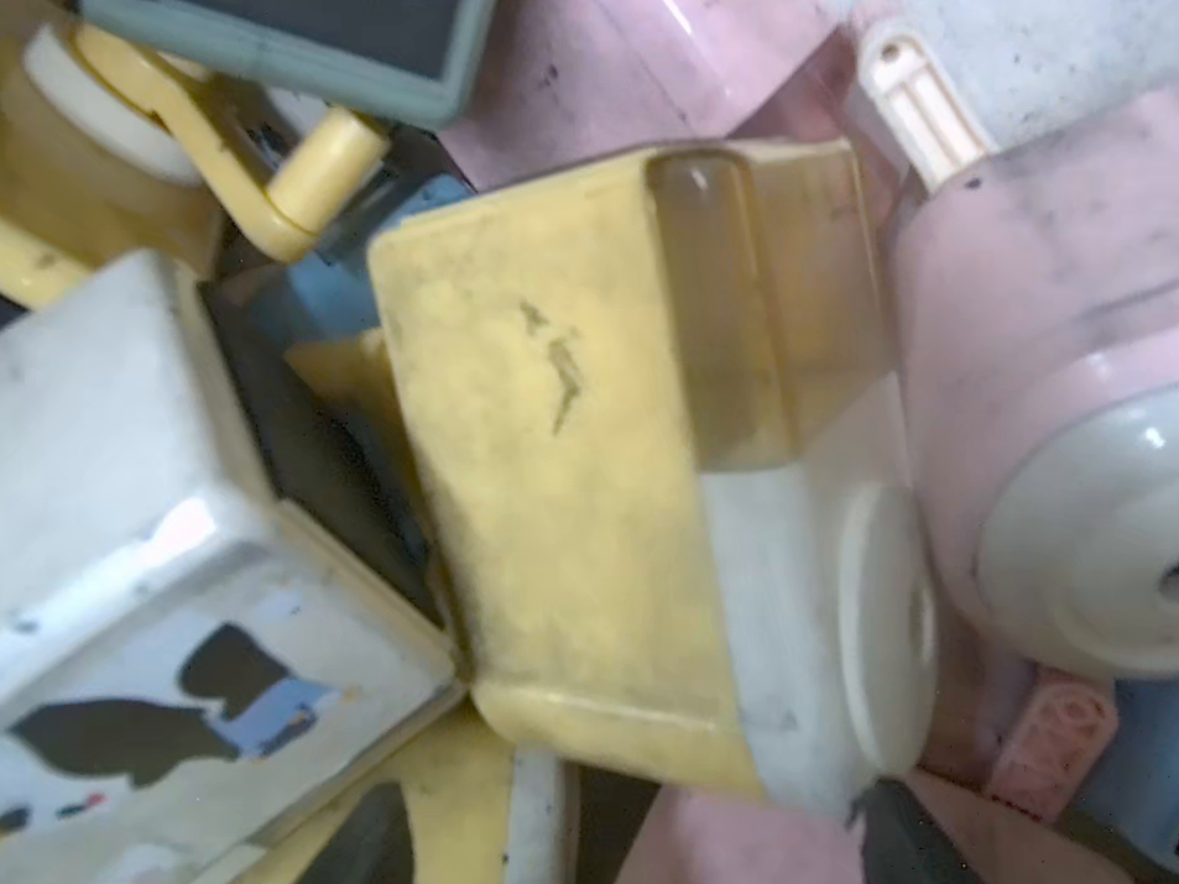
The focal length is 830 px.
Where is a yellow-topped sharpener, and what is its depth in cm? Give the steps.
Pixel: (634, 314)
Opposite edges: (602, 160), (728, 792)
Size in the image = √((728 − 602)² + (792 − 160)²) = 644 px
Real size ≈ 7.4 cm
Distance = focal length × real size / size in the image = 830 × 7.4 / 644 = 9.5 cm
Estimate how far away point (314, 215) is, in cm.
13.8
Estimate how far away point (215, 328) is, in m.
0.105
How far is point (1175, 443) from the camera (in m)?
0.093
